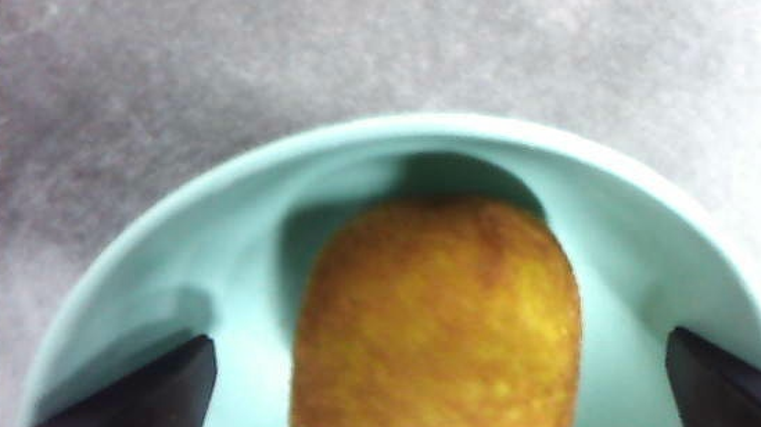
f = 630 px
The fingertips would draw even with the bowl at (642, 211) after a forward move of 8 mm.
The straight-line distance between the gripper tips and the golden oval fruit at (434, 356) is 12 mm.
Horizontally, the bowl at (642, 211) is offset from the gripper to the right.
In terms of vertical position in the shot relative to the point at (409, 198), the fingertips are further down.
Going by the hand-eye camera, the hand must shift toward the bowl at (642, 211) up.
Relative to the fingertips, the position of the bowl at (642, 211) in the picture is higher.
